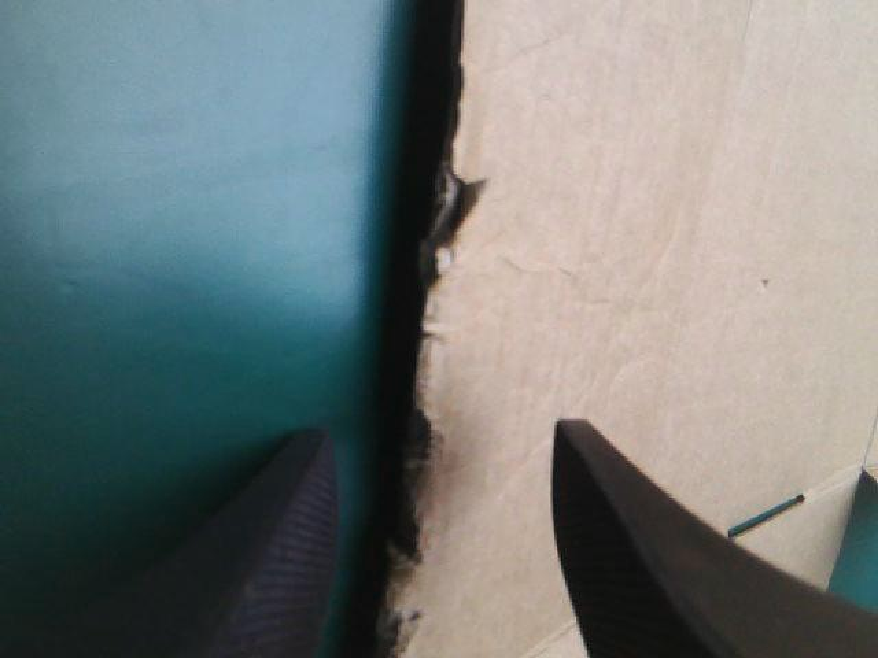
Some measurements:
Which ways, and how much each, should the gripper shift so its fingertips land on the teal-green cover at column 196, row 150?
a. right: 3.2 centimetres, down: 5.8 centimetres and back: 1.2 centimetres
b. right: 3.2 centimetres, up: 5.8 centimetres and back: 1.2 centimetres
c. left: 3.2 centimetres, down: 5.8 centimetres and back: 1.2 centimetres
d. left: 3.2 centimetres, up: 5.8 centimetres and back: 1.2 centimetres
d.
